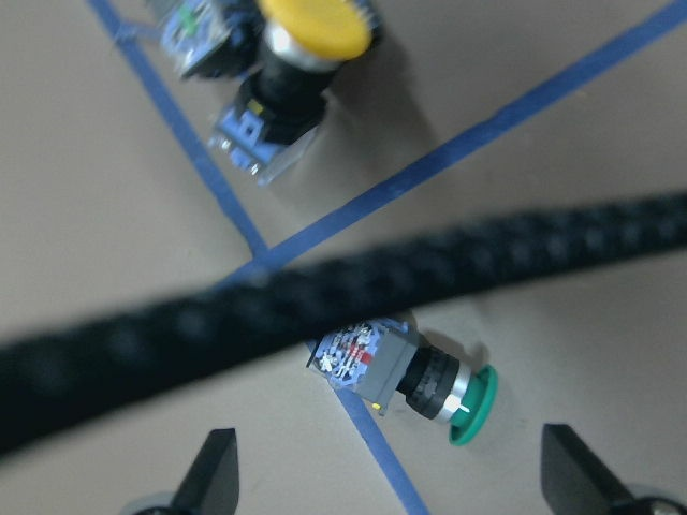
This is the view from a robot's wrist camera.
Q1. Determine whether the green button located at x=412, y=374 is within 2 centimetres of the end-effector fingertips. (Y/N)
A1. N

